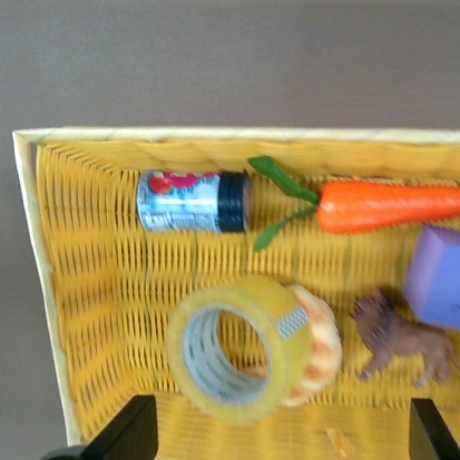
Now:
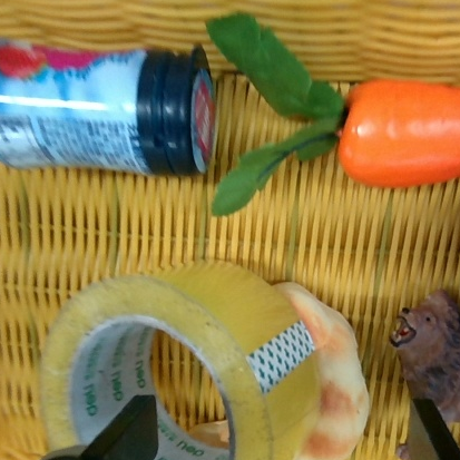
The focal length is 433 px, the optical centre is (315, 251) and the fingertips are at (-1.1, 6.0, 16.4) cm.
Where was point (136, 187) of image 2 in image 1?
[207, 236]
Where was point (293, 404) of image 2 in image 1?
[298, 348]
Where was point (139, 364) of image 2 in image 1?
[212, 333]
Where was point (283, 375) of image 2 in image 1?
[292, 333]
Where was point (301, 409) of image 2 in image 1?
[302, 351]
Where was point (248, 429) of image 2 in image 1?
[276, 359]
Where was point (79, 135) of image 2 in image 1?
[189, 218]
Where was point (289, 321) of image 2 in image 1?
[294, 305]
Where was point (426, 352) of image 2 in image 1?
[369, 321]
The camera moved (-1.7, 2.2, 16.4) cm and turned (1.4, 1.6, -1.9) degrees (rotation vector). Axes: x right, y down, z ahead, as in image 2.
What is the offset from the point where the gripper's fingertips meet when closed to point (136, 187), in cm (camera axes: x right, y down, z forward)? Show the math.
Same point in image 1: (207, 236)
Lens distortion: small
With the camera's turn undone = (207, 236) rotated by (-1.4, -1.6, 1.9) degrees = (195, 243)
Disparity in x = 195 − 136 = 59 px
Pixels from centre = 195 − 315 = -120 px
Depth = (focal length × move right − pixels from centre × move ahead) / disparity = (433 × (-1.7) − (-120) × 16.4) / 59 = (-736.1 − (-1968)) / 59 = 1231.9 / 59 = 20.9 cm
Right of the camera = (x − centre x) × depth / focal length = (136 − 315) × 20.9 / 433 = -8.6 cm
Down from the camera = (y − centre y) × depth / focal length = (187 − 251) × 20.9 / 433 = -3.1 cm
Offset = (right, down, depth) − fingertips = (-8.6, -3.1, 20.9) − (-1.1, 6.0, 16.4) = (-7.5, -9.1, 4.5) cm
Between the fingers? no
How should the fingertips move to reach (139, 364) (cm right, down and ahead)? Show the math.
Same point in image 1: (212, 333)
Lens distortion: small
With the camera's turn undone = (212, 333) rotated by (-1.4, -1.6, 1.9) degrees = (196, 341)
Disparity in x = 196 − 139 = 57 px
Pixels from centre = 196 − 315 = -119 px
Depth = (focal length × move right − pixels from centre × move ahead) / disparity = (433 × (-1.7) − (-119) × 16.4) / 57 = (-736.1 − (-1951.6)) / 57 = 1215.5 / 57 = 21.3 cm
Right of the camera = (x − centre x) × depth / focal length = (139 − 315) × 21.3 / 433 = -8.7 cm
Down from the camera = (y − centre y) × depth / focal length = (364 − 251) × 21.3 / 433 = 5.6 cm
Offset = (right, down, depth) − fingertips = (-8.7, 5.6, 21.3) − (-1.1, 6.0, 16.4) = (-7.6, -0.4, 4.9) cm
Between the fingers? no
